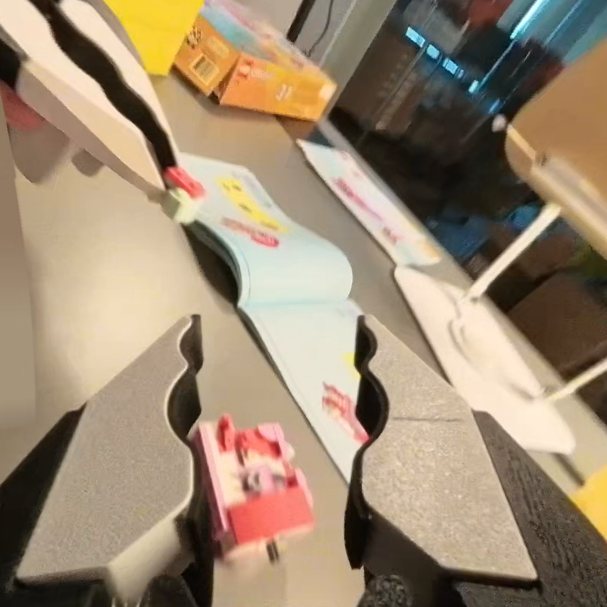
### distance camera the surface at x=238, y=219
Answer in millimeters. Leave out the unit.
367

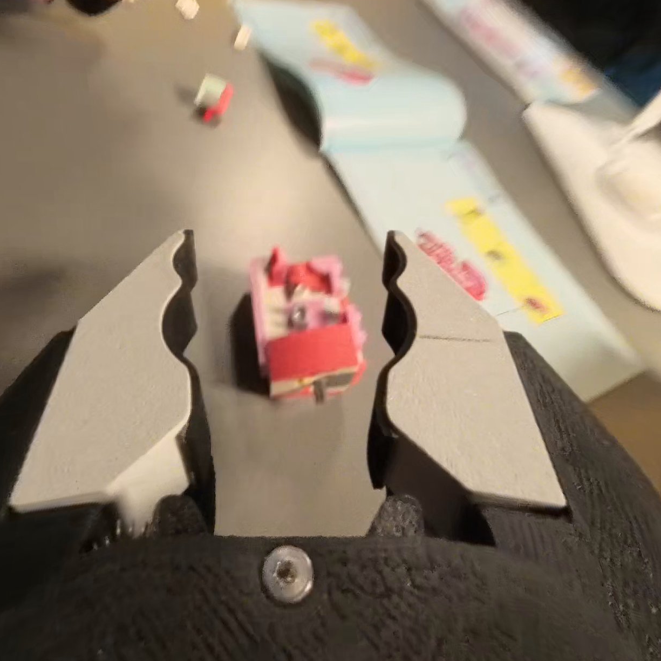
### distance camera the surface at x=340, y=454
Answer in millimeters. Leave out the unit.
183

